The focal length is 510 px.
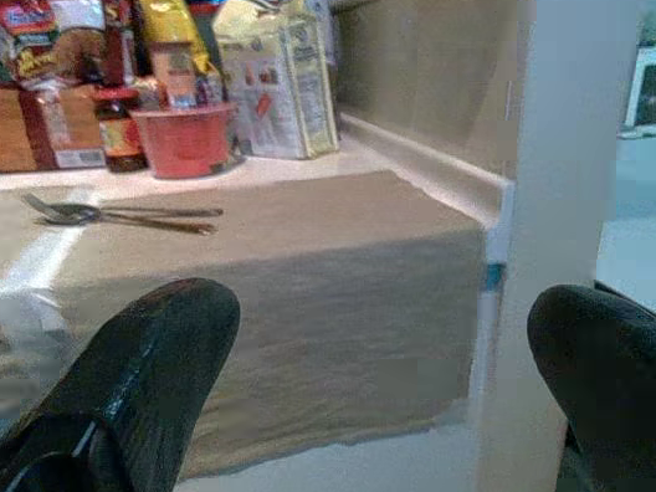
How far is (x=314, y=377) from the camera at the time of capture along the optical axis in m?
0.436

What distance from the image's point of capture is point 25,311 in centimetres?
35.4

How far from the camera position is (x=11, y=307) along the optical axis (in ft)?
1.152

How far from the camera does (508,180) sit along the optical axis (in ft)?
1.360

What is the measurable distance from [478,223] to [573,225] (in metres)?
0.085

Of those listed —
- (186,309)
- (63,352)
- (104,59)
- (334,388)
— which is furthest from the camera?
(104,59)

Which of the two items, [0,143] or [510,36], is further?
[0,143]

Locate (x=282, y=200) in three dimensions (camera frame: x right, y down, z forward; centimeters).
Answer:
(-4.6, -4.6, 52.0)

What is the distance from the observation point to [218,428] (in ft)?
1.448

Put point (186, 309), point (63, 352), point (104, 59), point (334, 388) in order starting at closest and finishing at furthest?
point (186, 309)
point (63, 352)
point (334, 388)
point (104, 59)

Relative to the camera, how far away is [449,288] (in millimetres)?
425

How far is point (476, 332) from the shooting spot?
452mm

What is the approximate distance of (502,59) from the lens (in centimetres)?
40.5

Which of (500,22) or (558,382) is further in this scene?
(500,22)

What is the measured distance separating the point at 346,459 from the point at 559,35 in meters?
0.413

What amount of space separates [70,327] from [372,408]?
264 mm

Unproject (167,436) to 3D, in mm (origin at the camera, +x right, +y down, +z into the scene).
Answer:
(-24, 28, 74)

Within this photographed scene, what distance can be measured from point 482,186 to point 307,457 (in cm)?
30.2

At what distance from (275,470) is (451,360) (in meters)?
0.198

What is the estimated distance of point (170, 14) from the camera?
0.711 metres

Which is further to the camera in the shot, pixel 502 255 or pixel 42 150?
pixel 42 150

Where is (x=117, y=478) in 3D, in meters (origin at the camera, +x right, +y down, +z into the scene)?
(-0.025, 0.028, 0.061)

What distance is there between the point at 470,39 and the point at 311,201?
208mm
